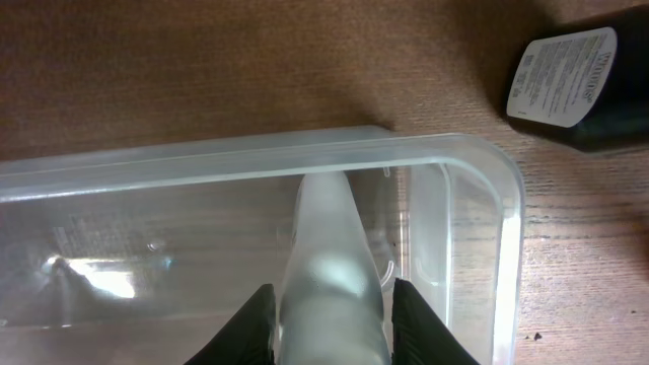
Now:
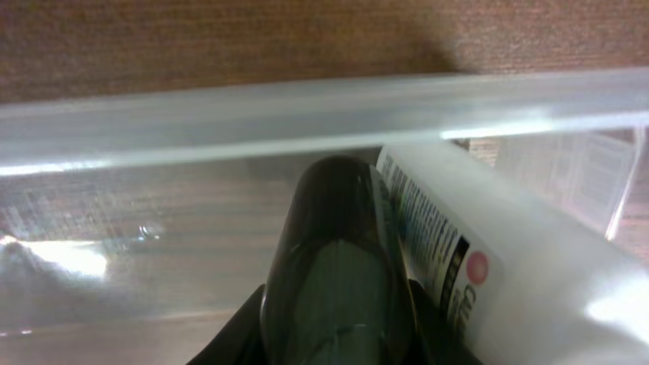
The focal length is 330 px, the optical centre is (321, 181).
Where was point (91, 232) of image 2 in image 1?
[113, 247]
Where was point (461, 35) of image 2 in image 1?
[377, 98]
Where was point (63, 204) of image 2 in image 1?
[95, 225]
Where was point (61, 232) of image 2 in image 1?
[92, 246]
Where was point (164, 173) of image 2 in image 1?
[166, 202]
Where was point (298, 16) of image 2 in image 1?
[256, 91]
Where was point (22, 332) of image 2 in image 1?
[63, 325]
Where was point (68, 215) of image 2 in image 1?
[97, 233]
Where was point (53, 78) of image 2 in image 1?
[93, 137]
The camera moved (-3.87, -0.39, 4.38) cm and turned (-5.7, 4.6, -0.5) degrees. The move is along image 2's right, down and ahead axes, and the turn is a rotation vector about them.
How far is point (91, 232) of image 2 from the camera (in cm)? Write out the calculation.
Same point in image 1: (113, 247)
Lens distortion: small
With the camera's turn undone = (113, 247) rotated by (5.7, -4.6, 0.5) degrees = (77, 214)
Parallax in y = 214 − 232 = -18 px
Pixels from centre = 214 − 181 = 33 px
Depth = (focal length × move down − pixels from centre × move ahead) / parallax = (330 × (-0.39) − 33 × 4.38) / (-18) = (-128.7 − 144.54) / (-18) = -273.24 / (-18) = 15.2 cm
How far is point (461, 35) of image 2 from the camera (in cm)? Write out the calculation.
Same point in image 1: (377, 98)
Lens distortion: small
With the camera's turn undone = (377, 98) rotated by (5.7, -4.6, 0.5) degrees = (352, 64)
Parallax in x = 352 − 461 = -109 px
Pixels from centre = 352 − 321 = 31 px
Depth = (focal length × move right − pixels from centre × move ahead) / parallax = (330 × (-3.87) − 31 × 4.38) / (-109) = (-1277.1 − 135.78) / (-109) = -1412.88 / (-109) = 13.0 cm
